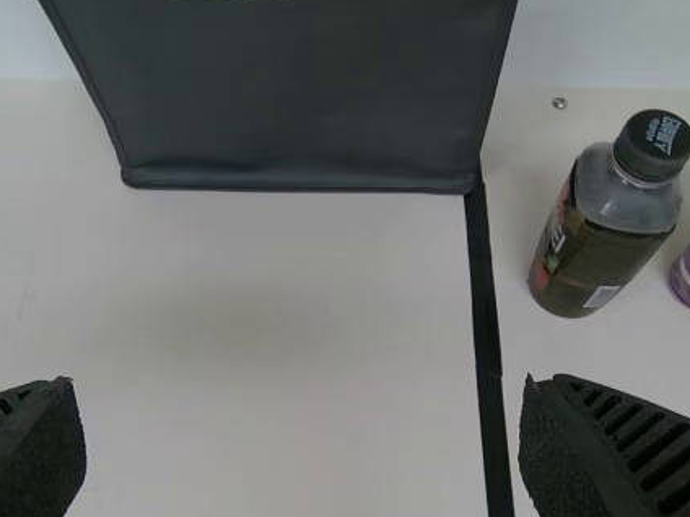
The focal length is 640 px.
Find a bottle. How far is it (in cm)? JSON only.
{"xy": [615, 212], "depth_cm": 38.4}
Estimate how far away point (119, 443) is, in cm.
44.8
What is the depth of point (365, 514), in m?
0.43
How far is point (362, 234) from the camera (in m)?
0.52
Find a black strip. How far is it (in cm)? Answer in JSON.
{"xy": [479, 264], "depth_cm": 51.2}
